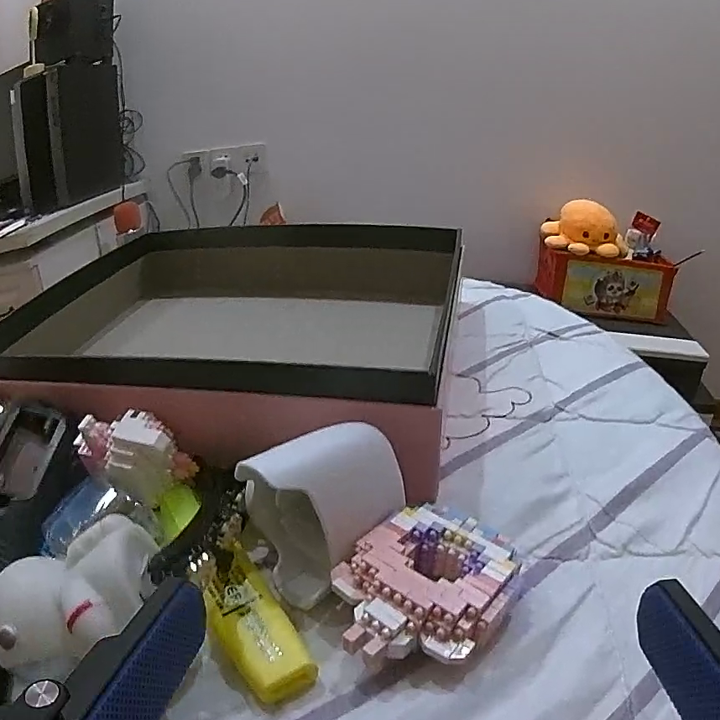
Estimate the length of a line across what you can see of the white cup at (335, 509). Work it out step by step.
Real size ~ 5.2 cm
Opposite edges: (264, 538), (402, 483)
Size in the image = sqrt((402 - 264)**2 + (538 - 483)**2) = 149 px
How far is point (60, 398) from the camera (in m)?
0.202
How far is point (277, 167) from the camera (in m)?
1.183
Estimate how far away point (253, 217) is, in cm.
126.3
